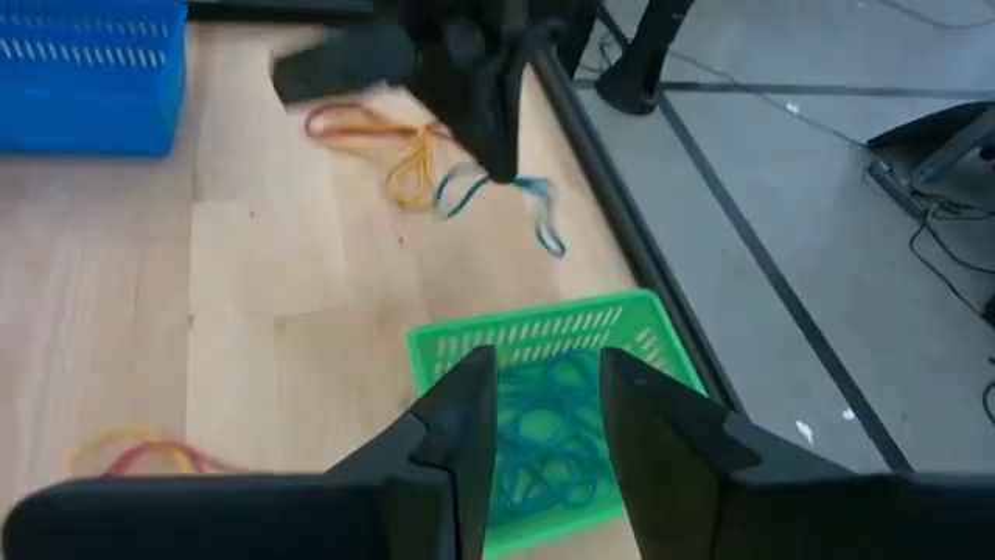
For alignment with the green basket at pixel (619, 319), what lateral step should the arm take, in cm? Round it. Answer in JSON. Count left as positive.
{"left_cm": -6}

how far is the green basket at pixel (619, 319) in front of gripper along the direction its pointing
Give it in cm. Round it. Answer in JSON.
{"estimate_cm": 19}

